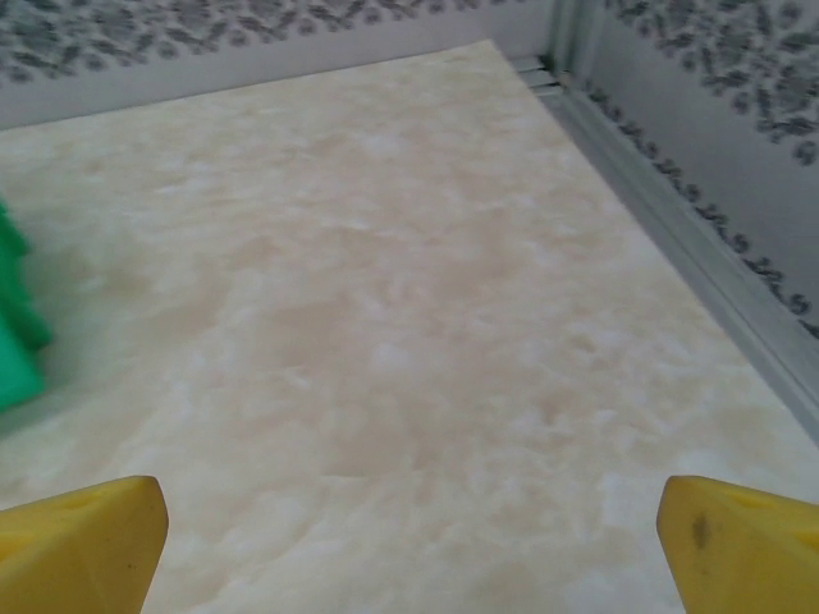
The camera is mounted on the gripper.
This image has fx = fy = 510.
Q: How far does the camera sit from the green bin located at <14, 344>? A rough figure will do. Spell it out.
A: Two hundred forty-two millimetres.
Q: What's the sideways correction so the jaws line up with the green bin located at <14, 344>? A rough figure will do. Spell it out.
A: Left: one hundred ninety-two millimetres.
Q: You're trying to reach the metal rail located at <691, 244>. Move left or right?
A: Right.
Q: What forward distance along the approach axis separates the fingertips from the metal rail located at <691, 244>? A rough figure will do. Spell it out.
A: Two hundred sixty-two millimetres.
